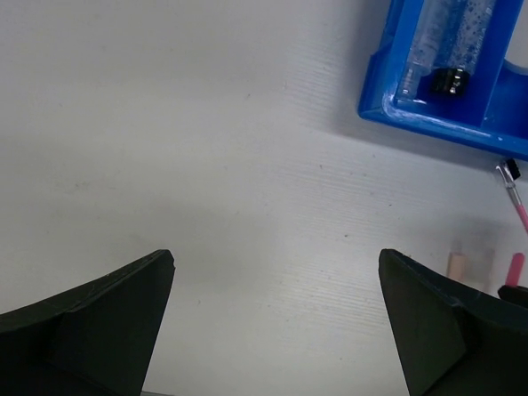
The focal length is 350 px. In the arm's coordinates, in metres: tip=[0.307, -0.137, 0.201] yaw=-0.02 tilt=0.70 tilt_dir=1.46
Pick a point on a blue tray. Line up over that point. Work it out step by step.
Blue tray: pixel (512, 115)
Spot straight below the gripper: (267, 198)
Gap right in the picture ≈ 0.236 m
Gap up in the picture ≈ 0.077 m
Picture right, in the arm's axes = (cos(yaw), sin(yaw)) = (cos(-0.02), sin(-0.02)) = (1.000, -0.020)
Picture up, in the arm's axes = (-sin(yaw), cos(yaw)) = (0.020, 1.000)
Move = gap right × picture right + gap up × picture up = 0.236 × (1.000, -0.020) + 0.077 × (0.020, 1.000) = (0.238, 0.072) m
New position = tip + move = (0.307, -0.137) + (0.238, 0.072) = (0.545, -0.065) m
Length of the move = √(0.238² + 0.072²) = 0.249 m
Lined up before the move (within 0.02 m)? 0.249 ≥ 0.02, so no
